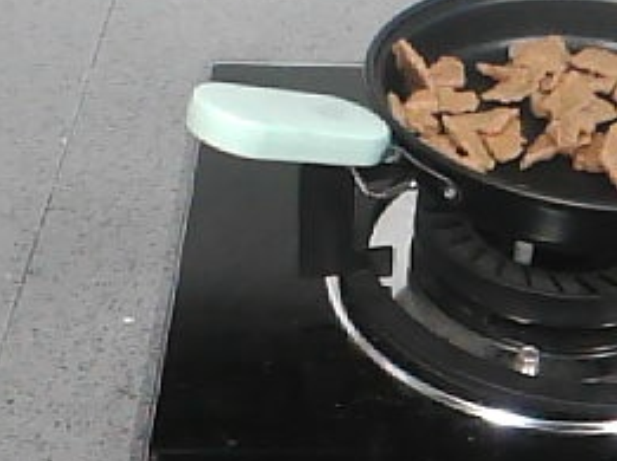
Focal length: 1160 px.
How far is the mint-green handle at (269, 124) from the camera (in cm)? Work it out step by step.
Physical size: about 6.1 cm
Opposite edges: (189, 116), (391, 138)
Size in the image = sqrt((391 - 189)^2 + (138 - 116)^2) = 203 px
Distance from the camera = focal length * physical size / size in the image = 1160 * 6.1 / 203 = 34.9 cm
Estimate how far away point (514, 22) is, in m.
0.468
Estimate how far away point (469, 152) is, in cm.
40.2
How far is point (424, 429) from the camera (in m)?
0.395
